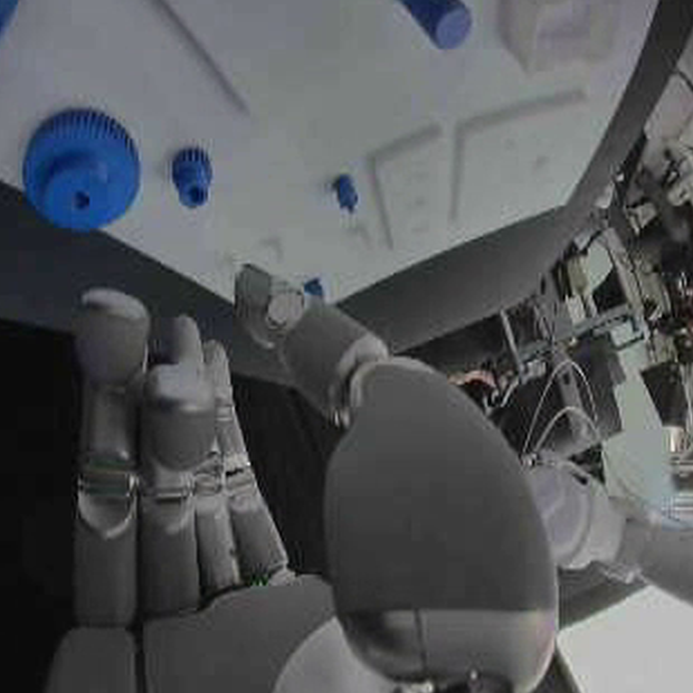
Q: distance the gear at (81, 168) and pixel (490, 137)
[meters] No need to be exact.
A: 0.24 m.
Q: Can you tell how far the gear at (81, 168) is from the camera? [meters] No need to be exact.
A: 0.09 m.
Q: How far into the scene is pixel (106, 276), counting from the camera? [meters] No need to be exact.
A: 0.18 m.
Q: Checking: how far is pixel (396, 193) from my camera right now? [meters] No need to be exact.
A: 0.22 m.
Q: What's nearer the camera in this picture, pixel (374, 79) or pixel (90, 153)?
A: Pixel (90, 153).
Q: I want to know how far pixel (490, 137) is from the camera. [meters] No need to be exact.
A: 0.19 m.
